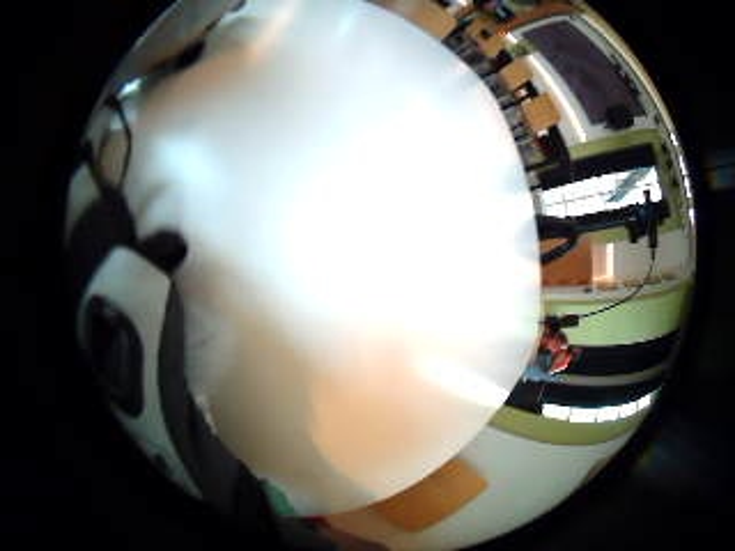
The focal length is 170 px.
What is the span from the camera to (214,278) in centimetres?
4.3
